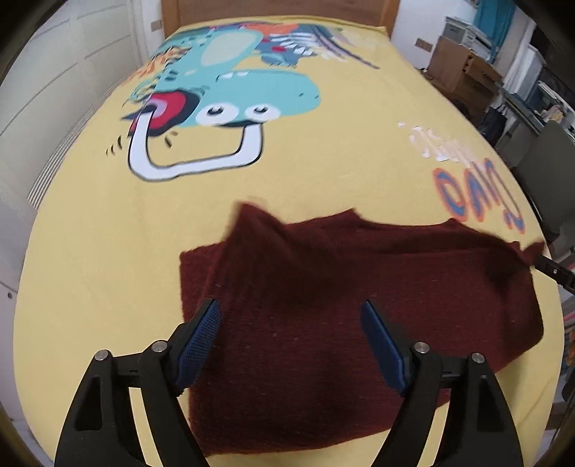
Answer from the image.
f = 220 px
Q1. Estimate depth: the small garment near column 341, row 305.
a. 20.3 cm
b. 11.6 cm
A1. a

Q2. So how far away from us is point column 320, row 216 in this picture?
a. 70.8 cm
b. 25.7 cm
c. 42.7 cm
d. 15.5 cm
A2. b

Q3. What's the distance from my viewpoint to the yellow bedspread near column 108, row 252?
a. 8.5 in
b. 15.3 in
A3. a

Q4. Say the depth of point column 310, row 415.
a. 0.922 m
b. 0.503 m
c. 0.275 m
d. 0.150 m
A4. d

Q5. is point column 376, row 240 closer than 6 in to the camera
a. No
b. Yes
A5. a

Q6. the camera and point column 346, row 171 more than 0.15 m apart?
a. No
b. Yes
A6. b

